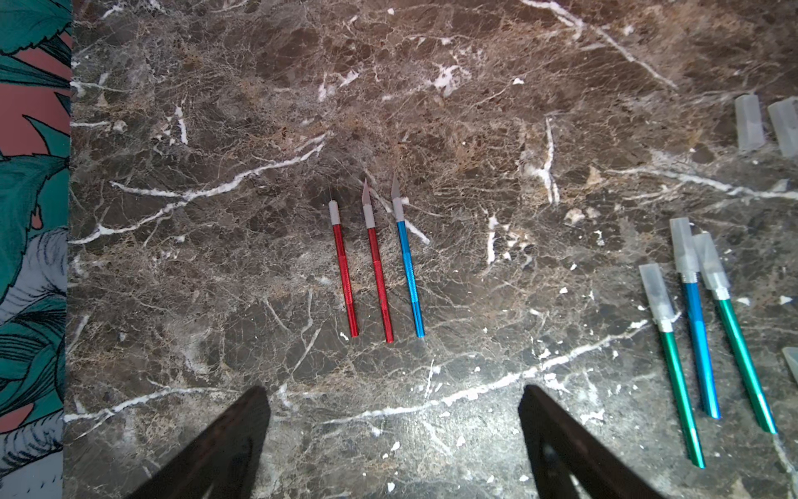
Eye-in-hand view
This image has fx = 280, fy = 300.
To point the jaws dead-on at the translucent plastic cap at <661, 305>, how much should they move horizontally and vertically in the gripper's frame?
right: 0.21 m; down: 0.05 m

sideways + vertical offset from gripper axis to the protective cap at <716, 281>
right: 0.25 m; down: 0.03 m

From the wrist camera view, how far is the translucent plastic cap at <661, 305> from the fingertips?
0.24 m

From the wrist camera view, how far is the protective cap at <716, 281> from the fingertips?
0.28 m

